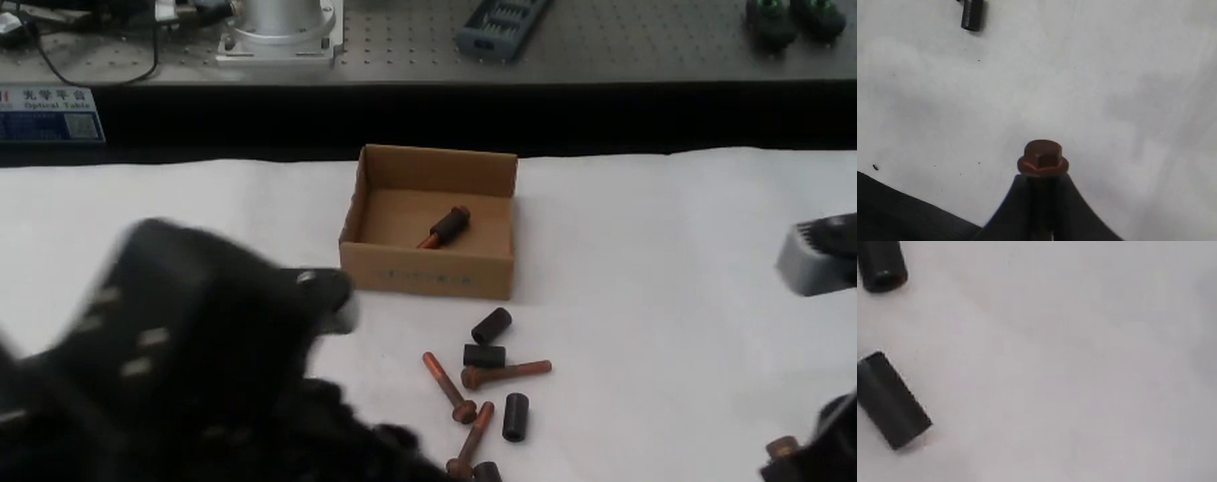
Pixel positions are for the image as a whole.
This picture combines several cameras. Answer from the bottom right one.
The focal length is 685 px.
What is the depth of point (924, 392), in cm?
28.0
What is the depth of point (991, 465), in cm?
28.2
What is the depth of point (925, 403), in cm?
27.9
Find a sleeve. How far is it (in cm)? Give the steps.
Position in the image: (888, 400)
Opposite edges: (858, 361), (915, 437)
Size in pixels = sqrt((915 - 858)**2 + (437 - 361)**2) = 95 px
True size ~ 3.5 cm
Distance from the camera = focal length * true size / size in pixels = 685 * 3.5 / 95 = 25.2 cm
